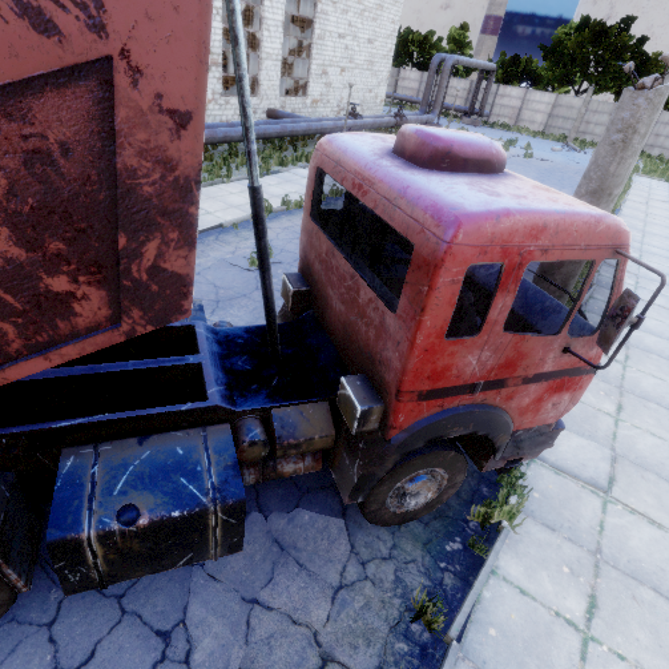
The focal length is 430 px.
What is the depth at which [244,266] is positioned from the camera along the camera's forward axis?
32.2ft

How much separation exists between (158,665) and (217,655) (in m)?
0.48

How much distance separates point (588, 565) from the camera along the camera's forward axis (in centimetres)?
509

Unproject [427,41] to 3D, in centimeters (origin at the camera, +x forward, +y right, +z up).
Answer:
(4898, 1071, 3415)

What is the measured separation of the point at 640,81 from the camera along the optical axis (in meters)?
4.42

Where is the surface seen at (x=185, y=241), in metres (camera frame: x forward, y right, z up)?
(2.05, -0.74, 0.46)

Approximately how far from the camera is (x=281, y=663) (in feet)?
12.3

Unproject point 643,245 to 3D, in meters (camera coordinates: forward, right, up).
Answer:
(16.05, 11.25, 3.30)

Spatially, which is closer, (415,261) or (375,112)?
(415,261)

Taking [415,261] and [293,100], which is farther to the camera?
[293,100]

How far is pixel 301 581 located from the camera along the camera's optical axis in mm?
4374

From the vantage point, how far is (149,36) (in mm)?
1546

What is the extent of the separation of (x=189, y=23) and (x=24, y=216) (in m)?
1.06

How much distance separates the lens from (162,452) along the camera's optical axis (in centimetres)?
357

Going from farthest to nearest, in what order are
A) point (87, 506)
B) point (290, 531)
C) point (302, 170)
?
point (302, 170) → point (290, 531) → point (87, 506)

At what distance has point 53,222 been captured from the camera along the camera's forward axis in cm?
182

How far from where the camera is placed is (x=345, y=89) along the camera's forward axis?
29.3 metres

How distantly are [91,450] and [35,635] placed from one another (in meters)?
1.73

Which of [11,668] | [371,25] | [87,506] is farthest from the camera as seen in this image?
[371,25]

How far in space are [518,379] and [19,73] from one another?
13.2ft

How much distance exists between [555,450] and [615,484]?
31.4 inches

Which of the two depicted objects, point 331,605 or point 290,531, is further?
point 290,531

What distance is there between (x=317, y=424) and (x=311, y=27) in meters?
27.8
